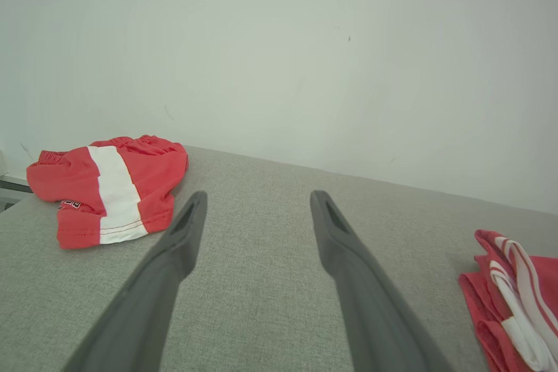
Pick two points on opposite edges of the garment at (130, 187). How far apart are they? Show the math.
Actual size ≈ 16.0 cm
Edge pixels: (52, 201), (182, 178)
Apparent size = sqrt((182 - 52)^2 + (201 - 178)^2) = 132 px
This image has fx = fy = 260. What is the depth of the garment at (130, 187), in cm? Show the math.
Distance from the camera = focal length * actual size / apparent size = 260 * 16.0 / 132 = 31.5 cm
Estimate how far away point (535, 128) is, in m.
0.56
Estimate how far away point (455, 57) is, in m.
0.52
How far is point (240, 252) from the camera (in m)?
0.27
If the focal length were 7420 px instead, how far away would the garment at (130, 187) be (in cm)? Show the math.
Distance from the camera = focal length * actual size / apparent size = 7420 * 16.0 / 132 = 899.4 cm
